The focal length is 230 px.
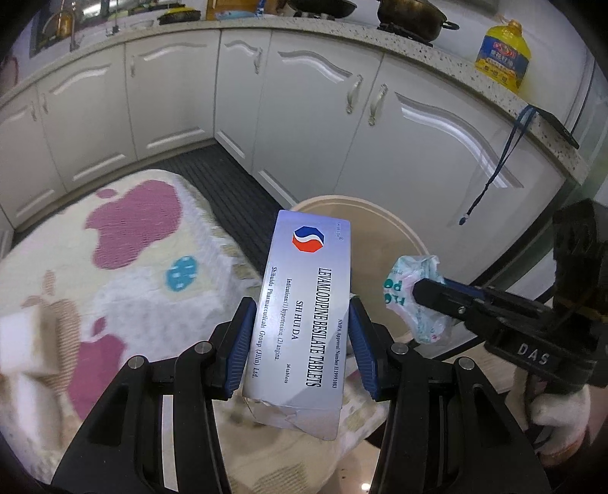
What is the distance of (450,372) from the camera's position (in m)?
0.064

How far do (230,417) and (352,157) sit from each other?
593 millimetres

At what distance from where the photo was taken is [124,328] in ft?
0.468

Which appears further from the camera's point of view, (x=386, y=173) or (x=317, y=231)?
(x=386, y=173)

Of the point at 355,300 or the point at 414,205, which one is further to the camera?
the point at 414,205

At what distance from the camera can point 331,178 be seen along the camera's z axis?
2.154 ft

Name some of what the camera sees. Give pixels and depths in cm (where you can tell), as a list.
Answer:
- bin (378,211): 41.0 cm
- yellow oil bottle (504,53)
- dark floor mat (236,190): 100.6 cm
- silver tablet box (304,304): 11.2 cm

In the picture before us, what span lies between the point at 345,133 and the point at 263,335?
570 millimetres

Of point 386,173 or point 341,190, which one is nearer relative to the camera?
point 386,173

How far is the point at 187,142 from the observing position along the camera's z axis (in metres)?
1.104

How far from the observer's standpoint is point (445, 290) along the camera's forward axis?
0.132 metres

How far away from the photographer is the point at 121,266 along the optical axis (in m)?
0.174

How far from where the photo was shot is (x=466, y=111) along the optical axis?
29.6 cm

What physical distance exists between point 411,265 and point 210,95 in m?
1.283

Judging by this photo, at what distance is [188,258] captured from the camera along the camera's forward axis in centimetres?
19.5

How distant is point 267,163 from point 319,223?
830mm

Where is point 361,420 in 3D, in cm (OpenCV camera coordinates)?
(4.8, 13.6, 14.4)

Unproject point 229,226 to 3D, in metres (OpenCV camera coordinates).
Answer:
(-0.278, -0.087, 0.883)
